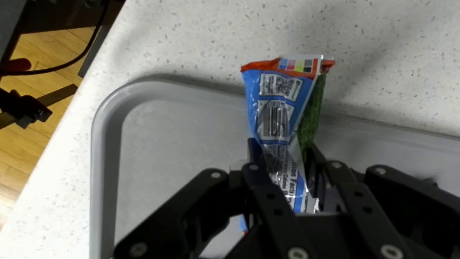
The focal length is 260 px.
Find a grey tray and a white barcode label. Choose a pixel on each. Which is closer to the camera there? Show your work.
Grey tray: at (171, 131), depth ≈ 23.7 cm
White barcode label: at (277, 85), depth ≈ 14.3 cm
Compare the depths: 14.3 < 23.7
Answer: white barcode label
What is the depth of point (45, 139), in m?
1.184
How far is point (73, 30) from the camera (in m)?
1.019
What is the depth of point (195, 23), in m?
0.204
